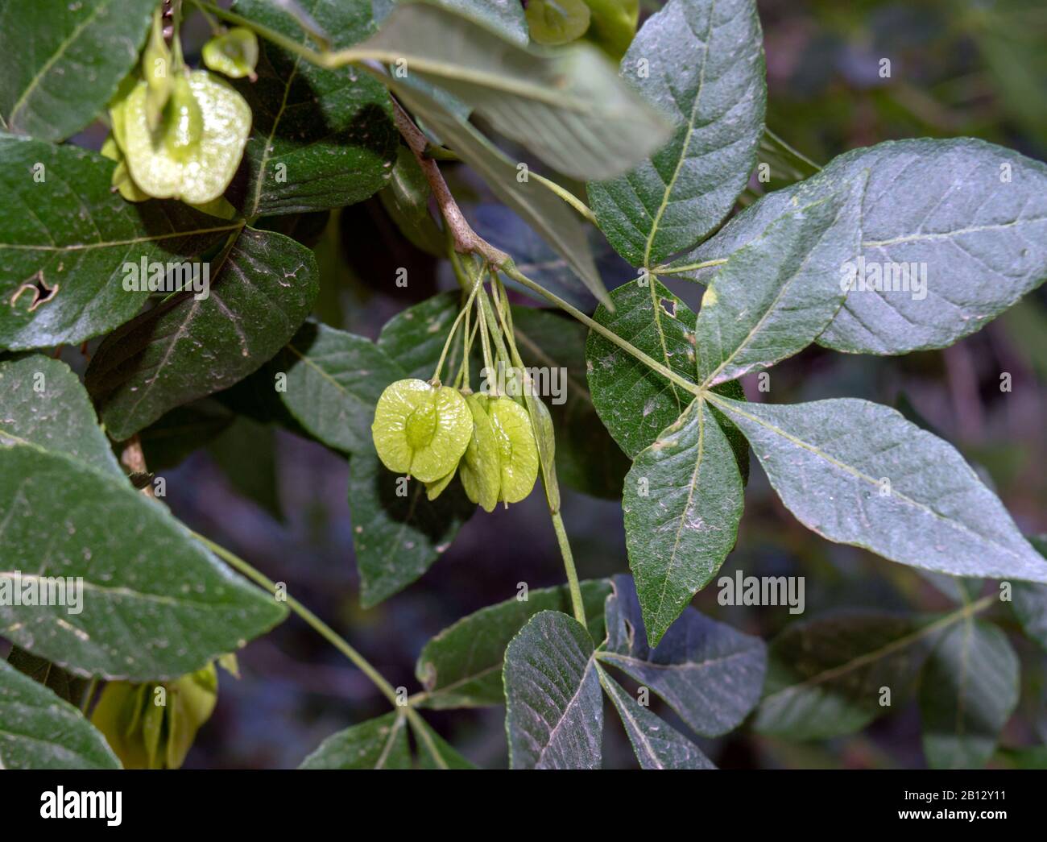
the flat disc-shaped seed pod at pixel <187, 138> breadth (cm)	2.0
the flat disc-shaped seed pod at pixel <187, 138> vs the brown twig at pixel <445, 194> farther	brown twig
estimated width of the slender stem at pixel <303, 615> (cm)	0.2
